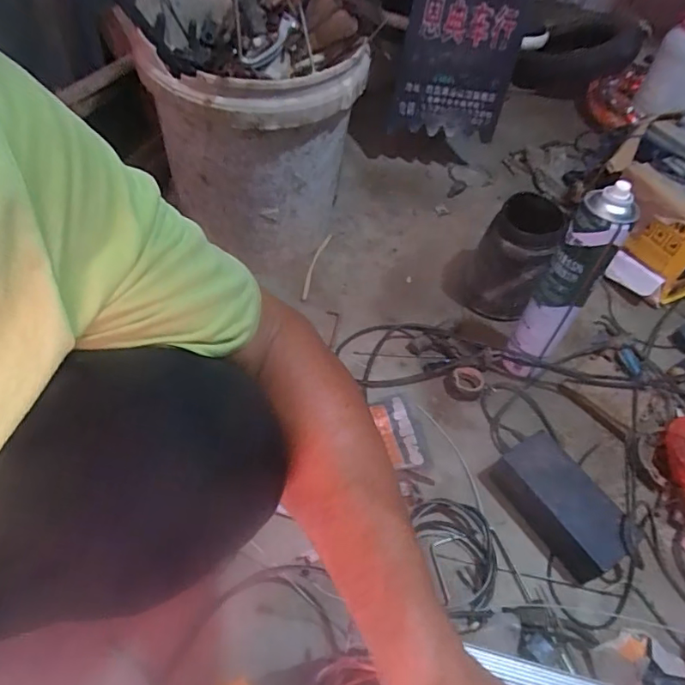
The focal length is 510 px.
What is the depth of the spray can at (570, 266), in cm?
69.0
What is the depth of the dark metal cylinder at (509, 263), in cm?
84.2
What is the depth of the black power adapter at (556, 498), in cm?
63.7
